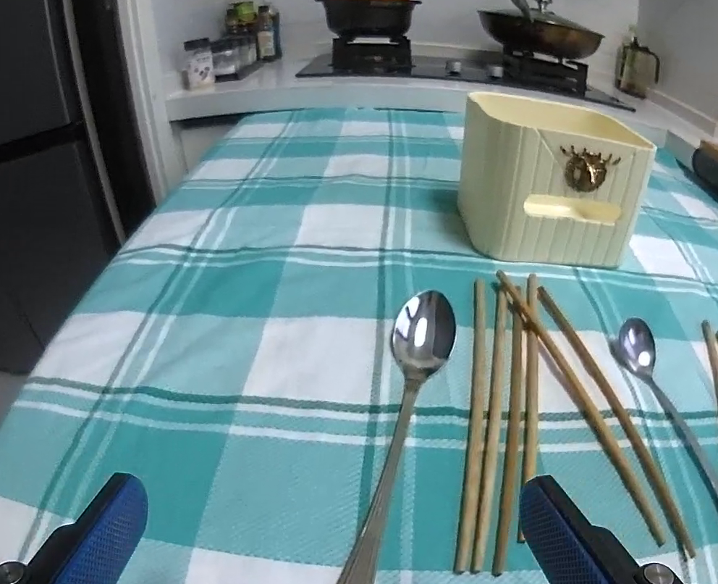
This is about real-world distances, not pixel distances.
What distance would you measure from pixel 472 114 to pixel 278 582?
384mm

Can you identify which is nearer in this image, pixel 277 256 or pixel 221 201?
pixel 277 256

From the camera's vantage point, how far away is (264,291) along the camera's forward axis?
1.114ft

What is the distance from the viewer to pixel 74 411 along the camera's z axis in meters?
0.239

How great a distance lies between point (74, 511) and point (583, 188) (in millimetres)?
419

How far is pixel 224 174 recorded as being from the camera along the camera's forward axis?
551mm

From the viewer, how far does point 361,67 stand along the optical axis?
3.003ft

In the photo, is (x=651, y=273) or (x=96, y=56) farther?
(x=96, y=56)

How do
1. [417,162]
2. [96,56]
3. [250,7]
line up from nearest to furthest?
1. [417,162]
2. [96,56]
3. [250,7]

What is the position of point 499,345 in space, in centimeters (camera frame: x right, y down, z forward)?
(9.4, 3.4, 28.8)

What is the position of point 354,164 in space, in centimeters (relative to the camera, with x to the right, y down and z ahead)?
(-0.5, -16.5, 56.1)

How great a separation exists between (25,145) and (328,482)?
1.004m

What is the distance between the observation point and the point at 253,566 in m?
0.170

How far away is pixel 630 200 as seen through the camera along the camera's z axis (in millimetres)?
337

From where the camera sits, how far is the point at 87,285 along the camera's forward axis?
970 millimetres

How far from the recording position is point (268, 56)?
1.122 metres

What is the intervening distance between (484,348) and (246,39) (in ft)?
3.270
